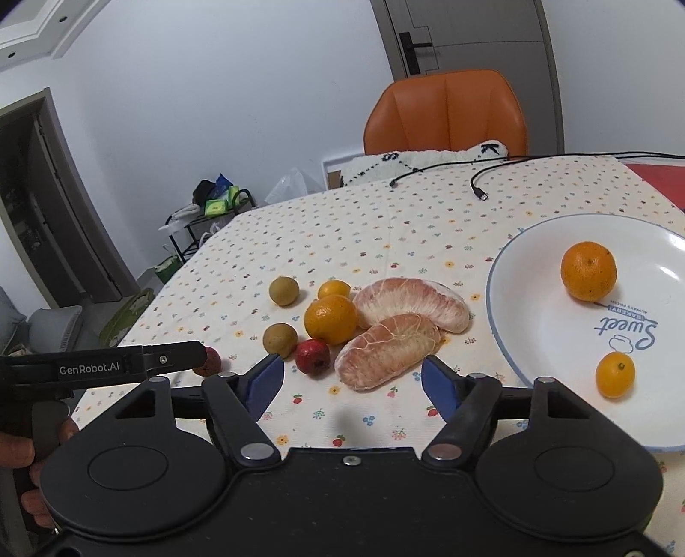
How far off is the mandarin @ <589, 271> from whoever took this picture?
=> It's 16.8cm away.
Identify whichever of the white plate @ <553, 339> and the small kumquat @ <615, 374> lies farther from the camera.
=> The white plate is the farther one.
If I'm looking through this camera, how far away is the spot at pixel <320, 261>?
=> 34.5cm, roughly.
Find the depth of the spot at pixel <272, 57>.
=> It's 137.1cm away.
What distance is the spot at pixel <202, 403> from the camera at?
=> It's about 8.3cm away.
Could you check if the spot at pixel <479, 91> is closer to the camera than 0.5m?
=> No
